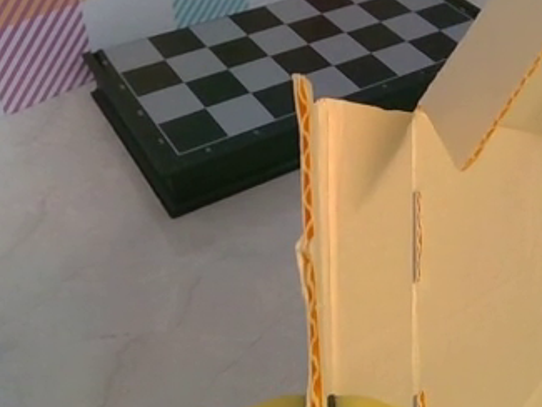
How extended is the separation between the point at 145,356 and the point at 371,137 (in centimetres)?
31.6

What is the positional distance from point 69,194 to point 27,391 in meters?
0.163

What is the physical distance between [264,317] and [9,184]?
0.764 feet

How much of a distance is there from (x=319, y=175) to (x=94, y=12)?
52.5 centimetres

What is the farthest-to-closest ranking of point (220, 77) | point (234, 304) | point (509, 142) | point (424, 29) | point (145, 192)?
1. point (424, 29)
2. point (220, 77)
3. point (145, 192)
4. point (234, 304)
5. point (509, 142)

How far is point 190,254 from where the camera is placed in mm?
459

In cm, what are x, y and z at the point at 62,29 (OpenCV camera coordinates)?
(-17.6, -14.8, 56.2)

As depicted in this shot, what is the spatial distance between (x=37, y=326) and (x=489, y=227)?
317mm

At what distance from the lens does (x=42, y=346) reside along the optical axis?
410 millimetres

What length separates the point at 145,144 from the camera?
48.0 centimetres

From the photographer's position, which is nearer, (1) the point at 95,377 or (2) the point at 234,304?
(1) the point at 95,377

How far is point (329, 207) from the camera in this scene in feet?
0.339

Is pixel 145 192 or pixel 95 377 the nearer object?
pixel 95 377

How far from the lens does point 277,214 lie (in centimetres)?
48.6

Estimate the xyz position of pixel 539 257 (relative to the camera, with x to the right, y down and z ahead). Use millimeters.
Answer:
(103, 21, 245)

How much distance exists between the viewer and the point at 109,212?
0.490 meters

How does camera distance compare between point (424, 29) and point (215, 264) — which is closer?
point (215, 264)

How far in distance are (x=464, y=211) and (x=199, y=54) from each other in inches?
16.84

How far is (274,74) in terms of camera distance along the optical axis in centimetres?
54.3

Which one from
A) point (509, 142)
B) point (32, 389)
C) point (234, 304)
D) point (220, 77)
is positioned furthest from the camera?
point (220, 77)

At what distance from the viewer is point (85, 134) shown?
555 mm

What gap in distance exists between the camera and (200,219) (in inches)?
19.01

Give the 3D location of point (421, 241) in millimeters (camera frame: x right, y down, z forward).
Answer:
(34, 8, 145)
